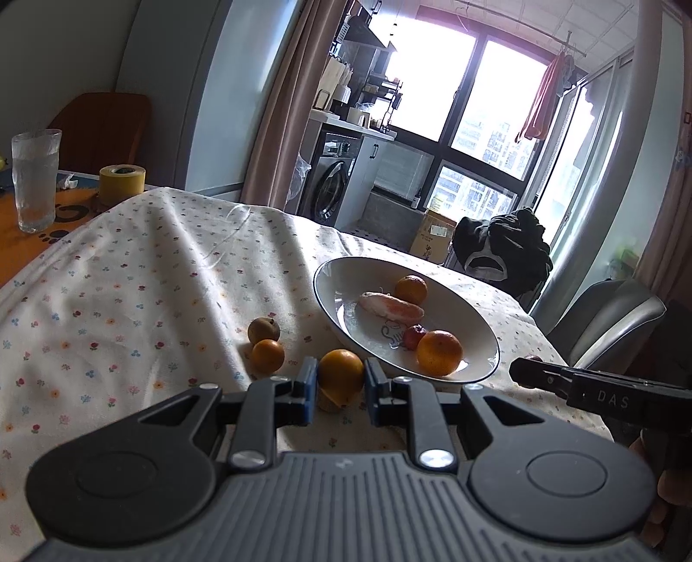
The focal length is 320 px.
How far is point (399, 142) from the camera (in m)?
2.637
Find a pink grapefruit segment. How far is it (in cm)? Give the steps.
Pixel: (391, 306)
Endpoints: (359, 296), (421, 320)
Apparent size = √((421 - 359)² + (320 - 296)²) = 66 px
Physical size ≈ 7.3 cm
Depth = focal length · physical size / apparent size = 320 · 7.3 / 66 = 35.4 cm
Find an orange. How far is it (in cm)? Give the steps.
Pixel: (341, 374)
Endpoints: (324, 393), (357, 356)
Apparent size = √((357 - 324)² + (393 - 356)²) = 50 px
Physical size ≈ 2.1 cm
Depth = focal length · physical size / apparent size = 320 · 2.1 / 50 = 13.4 cm
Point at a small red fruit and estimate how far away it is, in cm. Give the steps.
Pixel: (414, 336)
Endpoints: (405, 347), (419, 324)
Apparent size = √((419 - 405)² + (347 - 324)²) = 27 px
Physical size ≈ 2.6 cm
Depth = focal length · physical size / apparent size = 320 · 2.6 / 27 = 30.8 cm
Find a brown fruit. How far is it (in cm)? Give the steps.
Pixel: (264, 330)
Endpoints: (247, 332), (279, 327)
Apparent size = √((279 - 247)² + (332 - 327)²) = 32 px
Physical size ≈ 2.6 cm
Depth = focal length · physical size / apparent size = 320 · 2.6 / 32 = 26.0 cm
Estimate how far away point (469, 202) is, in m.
2.640
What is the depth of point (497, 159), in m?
2.363
